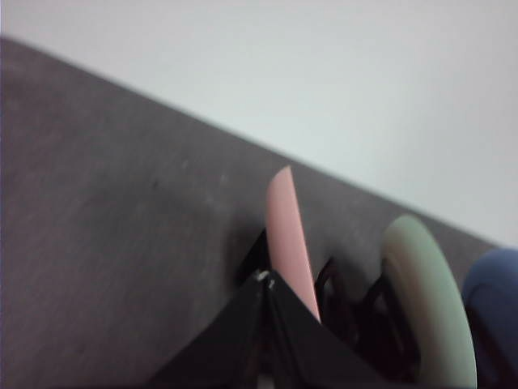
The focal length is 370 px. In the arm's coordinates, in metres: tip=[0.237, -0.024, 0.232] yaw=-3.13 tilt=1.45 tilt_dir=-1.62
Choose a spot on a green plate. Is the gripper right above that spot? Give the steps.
Green plate: pixel (429, 301)
Spot straight below the gripper: below the picture
Error right in the picture: about 0.188 m
Error up in the picture: about 0.139 m
Picture right, in the arm's axes = (cos(yaw), sin(yaw)) = (cos(-3.13), sin(-3.13)) = (-1.000, -0.012)
Picture up, in the arm's axes = (-sin(yaw), cos(yaw)) = (0.012, -1.000)
Move = error right * picture right + error up * picture up = 0.188 * (-1.000, -0.012) + 0.139 * (0.012, -1.000) = (-0.186, -0.141) m
Target = tip + move = (0.237, -0.024) + (-0.186, -0.141) = (0.051, -0.165) m
Distance to move = sqrt((-0.186)^2 + (-0.141)^2) = 0.233 m
Lined up (within 0.02 m)? 0.233 >= 0.02, so no
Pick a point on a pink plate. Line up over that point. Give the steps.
Pink plate: pixel (290, 238)
Spot straight below the gripper: below the picture
Error right in the picture: about 0.046 m
Error up in the picture: about 0.125 m
Picture right, in the arm's axes = (cos(yaw), sin(yaw)) = (cos(-3.13), sin(-3.13)) = (-1.000, -0.012)
Picture up, in the arm's axes = (-sin(yaw), cos(yaw)) = (0.012, -1.000)
Move = error right * picture right + error up * picture up = 0.046 * (-1.000, -0.012) + 0.125 * (0.012, -1.000) = (-0.044, -0.126) m
Target = tip + move = (0.237, -0.024) + (-0.044, -0.126) = (0.193, -0.150) m
Distance to move = sqrt((-0.044)^2 + (-0.126)^2) = 0.133 m
Lined up before moving (within 0.02 m)? 0.133 >= 0.02, so no
